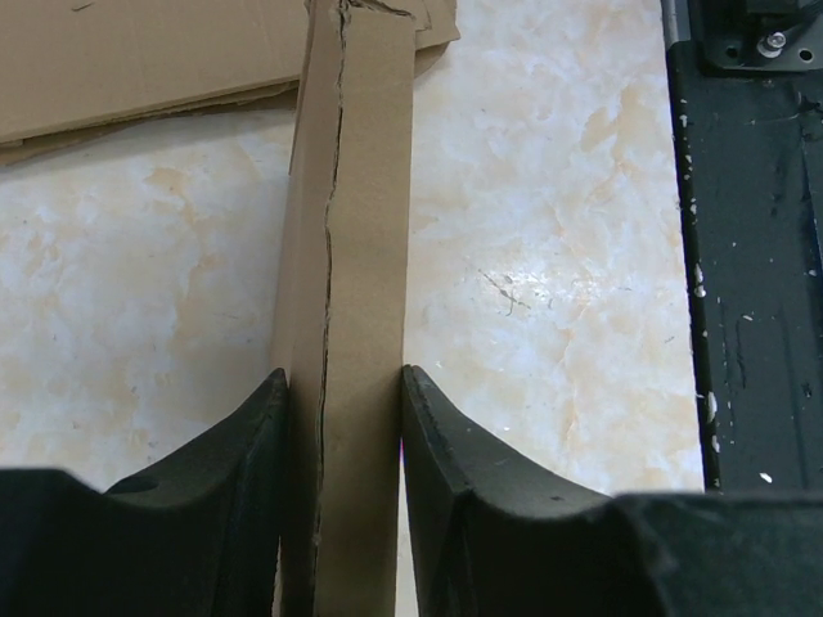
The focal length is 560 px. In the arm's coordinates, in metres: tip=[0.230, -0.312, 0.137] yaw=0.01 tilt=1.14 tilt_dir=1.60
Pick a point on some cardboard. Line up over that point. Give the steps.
Cardboard: at (337, 343)
Where the gripper would land: (348, 380)
Gap right in the picture ≈ -0.002 m
Gap up in the picture ≈ 0.005 m
Picture right, in the arm's axes = (cos(yaw), sin(yaw)) = (cos(0.01), sin(0.01)) = (1.000, 0.010)
Picture up, in the arm's axes = (-sin(yaw), cos(yaw)) = (-0.010, 1.000)
Move = gap right × picture right + gap up × picture up = -0.002 × (1.000, 0.010) + 0.005 × (-0.010, 1.000) = (-0.002, 0.005) m
New position = tip + move = (0.230, -0.312) + (-0.002, 0.005) = (0.228, -0.307) m
Distance to move = √((-0.002)² + 0.005²) = 0.005 m
Lined up to begin with (within 0.02 m)? 0.005 < 0.02, so yes
